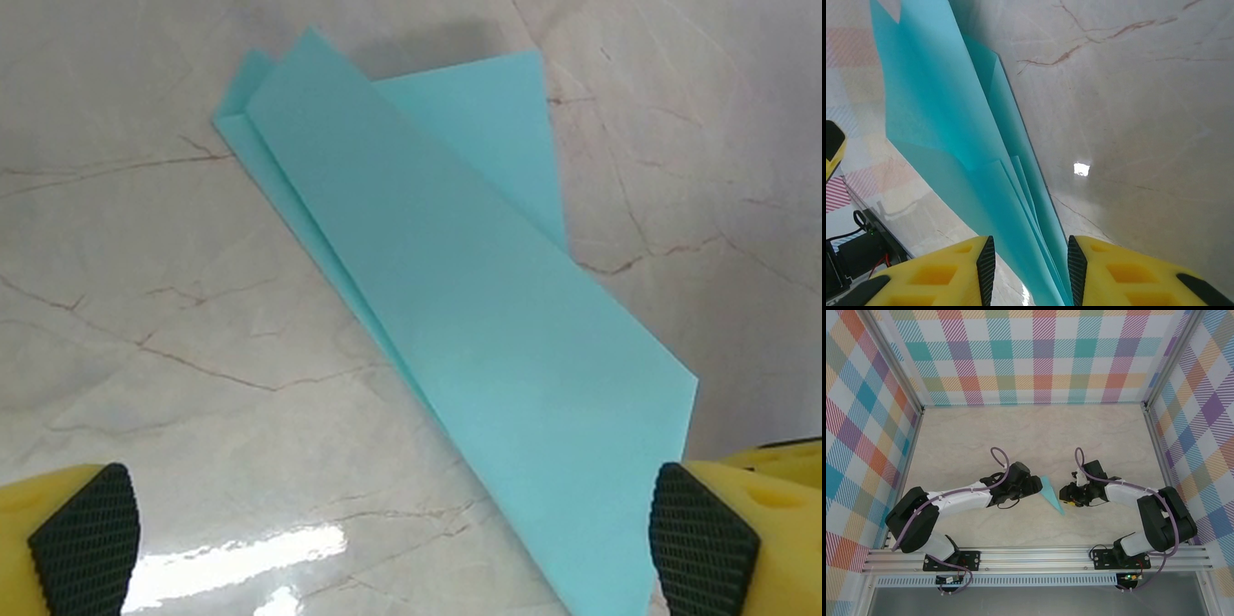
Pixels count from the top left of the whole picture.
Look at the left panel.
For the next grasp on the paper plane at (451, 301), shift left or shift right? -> From what I can see, right.
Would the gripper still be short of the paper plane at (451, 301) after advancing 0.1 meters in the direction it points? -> Nope.
